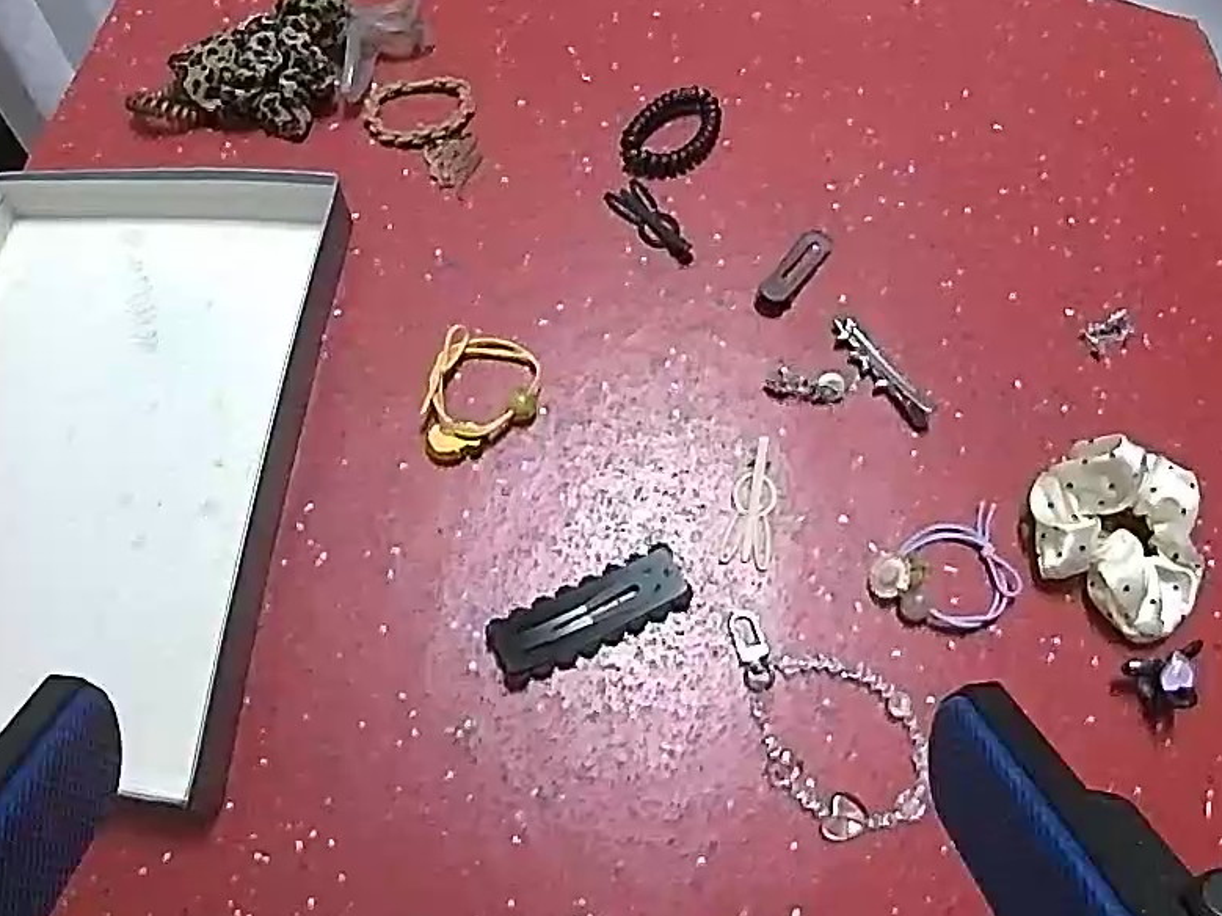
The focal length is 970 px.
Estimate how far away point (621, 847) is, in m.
0.334
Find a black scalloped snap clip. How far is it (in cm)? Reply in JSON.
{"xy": [626, 598], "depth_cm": 37.4}
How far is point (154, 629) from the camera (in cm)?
37.9
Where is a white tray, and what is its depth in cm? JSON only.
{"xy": [77, 477], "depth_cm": 41.2}
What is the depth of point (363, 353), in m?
0.437
